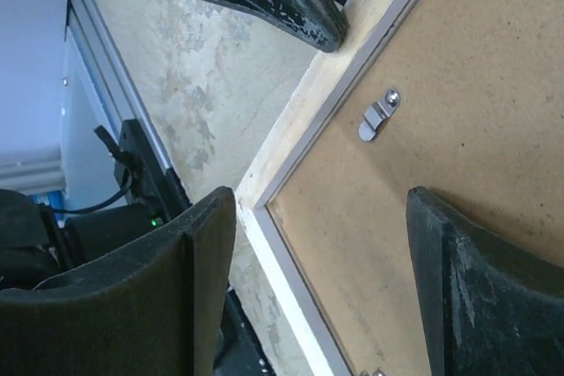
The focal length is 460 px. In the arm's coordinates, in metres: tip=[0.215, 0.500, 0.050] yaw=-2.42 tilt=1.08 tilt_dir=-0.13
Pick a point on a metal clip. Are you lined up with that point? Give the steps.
Metal clip: at (381, 109)
Going straight down, the gripper lands at: (378, 183)
Error right in the image: about 0.002 m
Error up in the image: about 0.026 m
Image right, in the arm's axes = (cos(yaw), sin(yaw)) = (cos(-2.42), sin(-2.42)) = (-0.751, -0.661)
Image up, in the arm's axes = (-sin(yaw), cos(yaw)) = (0.661, -0.751)
Move = error right * image right + error up * image up = 0.002 * (-0.751, -0.661) + 0.026 * (0.661, -0.751) = (0.016, -0.021) m
Target = tip + move = (0.215, 0.500) + (0.016, -0.021) = (0.231, 0.479) m
Distance to move = sqrt(0.016^2 + (-0.021)^2) = 0.026 m
Lined up (within 0.02 m)? 0.026 >= 0.02, so no
